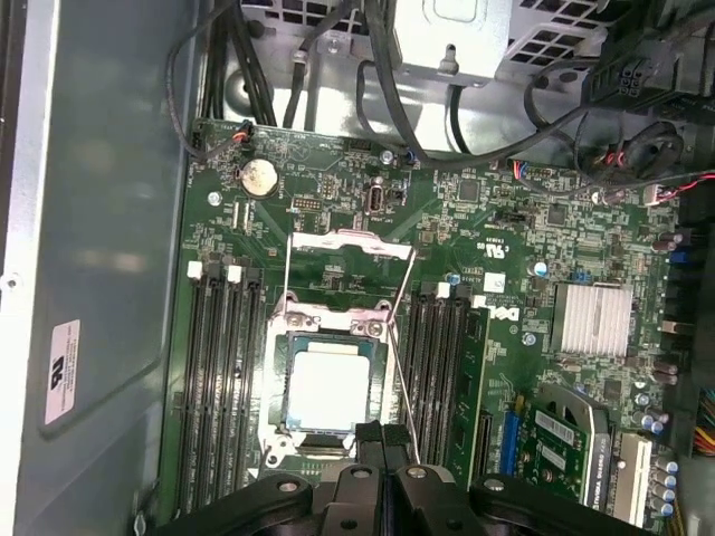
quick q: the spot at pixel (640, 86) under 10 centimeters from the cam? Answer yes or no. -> no
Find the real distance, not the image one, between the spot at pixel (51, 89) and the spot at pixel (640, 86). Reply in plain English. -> The direct distance between the spot at pixel (51, 89) and the spot at pixel (640, 86) works out to 22.4 centimeters.
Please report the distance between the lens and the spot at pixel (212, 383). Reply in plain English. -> The distance from the camera to the spot at pixel (212, 383) is 25.0 centimeters.
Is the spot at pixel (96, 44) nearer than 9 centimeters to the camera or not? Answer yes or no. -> no
